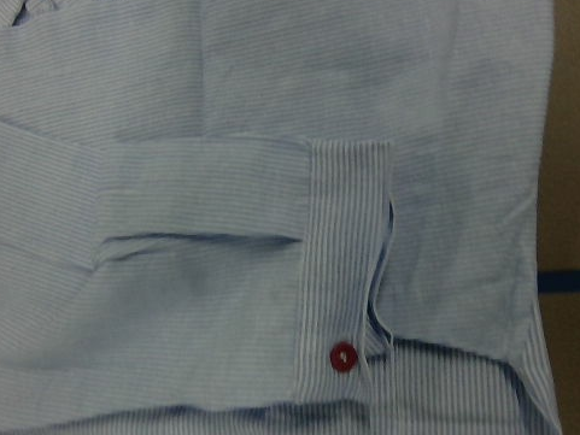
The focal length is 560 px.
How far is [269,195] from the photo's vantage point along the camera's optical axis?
0.863ft

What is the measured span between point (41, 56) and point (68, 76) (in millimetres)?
21

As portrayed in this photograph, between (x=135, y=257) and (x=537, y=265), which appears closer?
(x=537, y=265)

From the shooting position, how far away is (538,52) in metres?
0.244

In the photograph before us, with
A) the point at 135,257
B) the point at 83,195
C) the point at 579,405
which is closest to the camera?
the point at 579,405

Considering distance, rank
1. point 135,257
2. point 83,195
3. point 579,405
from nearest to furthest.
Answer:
point 579,405 → point 135,257 → point 83,195

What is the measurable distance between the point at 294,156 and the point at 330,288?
0.064m

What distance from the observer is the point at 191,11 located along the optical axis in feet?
0.966

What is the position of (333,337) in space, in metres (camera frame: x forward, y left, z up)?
(0.251, -0.019, -0.054)

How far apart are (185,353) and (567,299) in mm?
178

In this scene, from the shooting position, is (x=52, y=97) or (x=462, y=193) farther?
(x=52, y=97)

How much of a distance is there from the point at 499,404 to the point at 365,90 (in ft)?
0.510

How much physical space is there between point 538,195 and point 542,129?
3.0cm

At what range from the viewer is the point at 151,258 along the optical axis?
271 millimetres

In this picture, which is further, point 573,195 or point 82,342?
point 82,342

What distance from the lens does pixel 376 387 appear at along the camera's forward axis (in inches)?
10.08

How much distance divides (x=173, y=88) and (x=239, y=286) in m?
0.111

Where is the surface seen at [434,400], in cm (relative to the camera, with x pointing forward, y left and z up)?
(25.0, -6.5, -8.2)

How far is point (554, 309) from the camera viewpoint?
244 millimetres

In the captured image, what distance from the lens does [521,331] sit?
0.234 m

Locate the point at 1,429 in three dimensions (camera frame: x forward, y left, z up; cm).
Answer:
(28.7, 14.5, -10.7)

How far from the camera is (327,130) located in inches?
10.72

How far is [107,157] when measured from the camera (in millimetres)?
291
